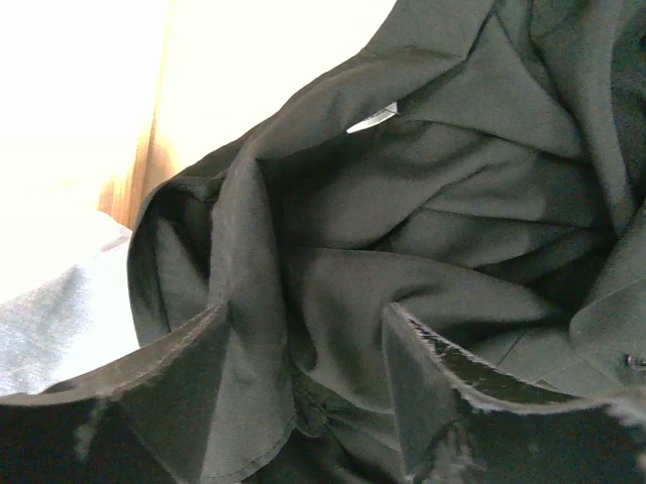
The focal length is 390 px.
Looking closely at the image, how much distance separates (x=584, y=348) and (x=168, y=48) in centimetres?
25.3

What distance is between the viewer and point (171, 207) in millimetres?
165

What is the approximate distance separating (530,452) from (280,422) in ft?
0.374

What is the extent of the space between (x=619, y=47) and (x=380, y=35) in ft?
0.285

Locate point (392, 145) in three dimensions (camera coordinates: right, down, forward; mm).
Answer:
(29, -45, 175)

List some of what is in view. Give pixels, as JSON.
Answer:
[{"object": "white label", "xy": [371, 117]}]

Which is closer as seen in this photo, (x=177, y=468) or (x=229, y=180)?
(x=177, y=468)

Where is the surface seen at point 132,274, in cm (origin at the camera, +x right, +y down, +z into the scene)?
(-7.6, 1.1, 15.2)

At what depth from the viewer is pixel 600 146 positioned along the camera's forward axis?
5.21 inches

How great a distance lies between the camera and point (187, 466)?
0.102 meters

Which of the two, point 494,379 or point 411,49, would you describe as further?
point 411,49

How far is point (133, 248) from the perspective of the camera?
0.153m

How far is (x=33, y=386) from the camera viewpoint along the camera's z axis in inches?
6.67

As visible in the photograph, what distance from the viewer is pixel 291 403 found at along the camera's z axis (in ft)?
0.505

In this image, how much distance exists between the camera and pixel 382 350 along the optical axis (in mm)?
167

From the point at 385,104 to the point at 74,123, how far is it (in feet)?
0.745

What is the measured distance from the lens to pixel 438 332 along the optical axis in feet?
0.537

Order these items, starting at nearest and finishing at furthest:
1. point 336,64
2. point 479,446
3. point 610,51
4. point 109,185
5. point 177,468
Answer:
point 479,446 → point 177,468 → point 610,51 → point 336,64 → point 109,185
